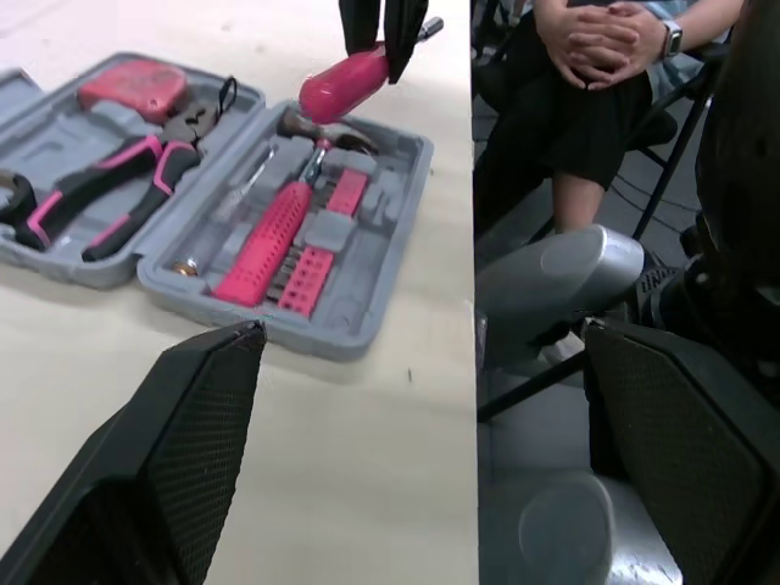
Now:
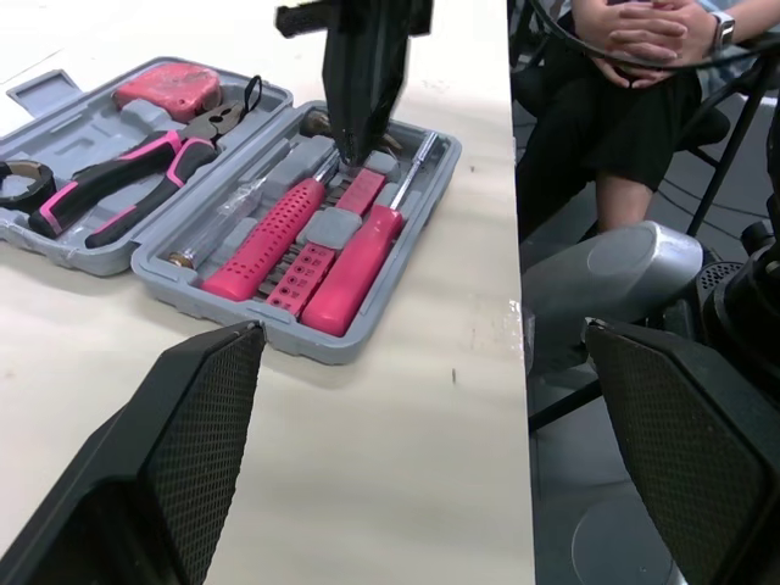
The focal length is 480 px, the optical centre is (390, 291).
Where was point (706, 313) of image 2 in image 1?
[643, 316]
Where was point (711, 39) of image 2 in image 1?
[660, 47]
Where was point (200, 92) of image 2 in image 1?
[171, 92]
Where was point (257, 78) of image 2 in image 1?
[232, 79]
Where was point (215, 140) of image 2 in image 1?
[195, 144]
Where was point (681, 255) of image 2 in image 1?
[625, 258]
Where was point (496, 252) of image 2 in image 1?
[460, 257]
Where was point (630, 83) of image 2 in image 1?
[586, 85]
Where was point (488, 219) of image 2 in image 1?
[452, 225]
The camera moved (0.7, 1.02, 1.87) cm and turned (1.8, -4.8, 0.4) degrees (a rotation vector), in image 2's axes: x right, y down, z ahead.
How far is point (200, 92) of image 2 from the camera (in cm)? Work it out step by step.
Match in image 1: (171, 92)
Lens distortion: small
Without the rotation = (171, 92) rotated by (-1.8, 4.8, -0.4) degrees = (219, 117)
Shift in y = 117 − 92 = 25 px
Pixels from centre = 117 − 291 = -174 px
Depth = (focal length × move down − pixels from centre × move ahead) ÷ shift = (480 × 1.02 − (-174) × 1.87) ÷ 25 = (489.6 − (-325.38)) ÷ 25 = 814.98 ÷ 25 = 32.6 cm
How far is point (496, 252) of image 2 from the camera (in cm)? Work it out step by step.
Match in image 1: (460, 257)
Lens distortion: small
Without the rotation = (460, 257) rotated by (-1.8, 4.8, -0.4) degrees = (501, 271)
Shift in y = 271 − 252 = 19 px
Pixels from centre = 271 − 291 = -20 px
Depth = (focal length × move down − pixels from centre × move ahead) ÷ shift = (480 × 1.02 − (-20) × 1.87) ÷ 19 = (489.6 − (-37.4)) ÷ 19 = 527 ÷ 19 = 27.7 cm
